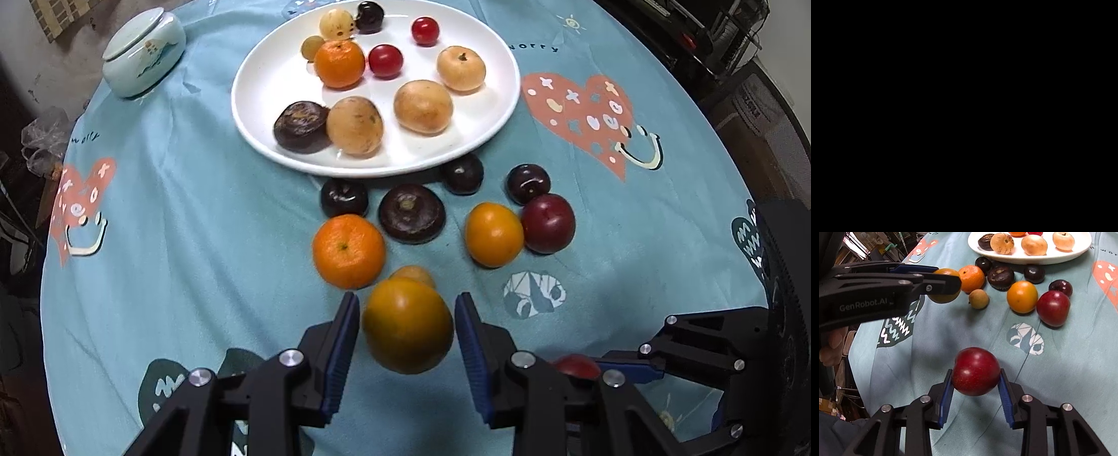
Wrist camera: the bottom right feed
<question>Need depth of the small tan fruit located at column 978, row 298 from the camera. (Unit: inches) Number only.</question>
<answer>6.9</answer>
